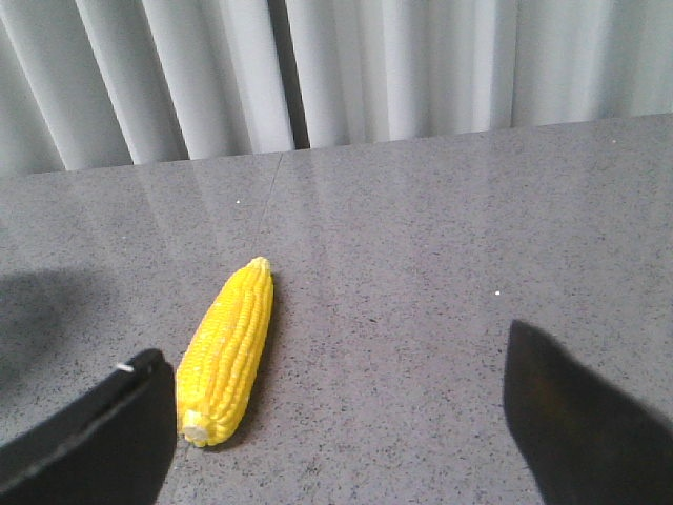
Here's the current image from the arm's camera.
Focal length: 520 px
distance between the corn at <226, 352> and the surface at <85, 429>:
0.27 m.
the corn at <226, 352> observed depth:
0.35 m.
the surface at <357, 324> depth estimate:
0.42 m.
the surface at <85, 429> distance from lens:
0.08 m.
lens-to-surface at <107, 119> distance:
0.77 m.
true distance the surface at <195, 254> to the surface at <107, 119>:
0.35 m.
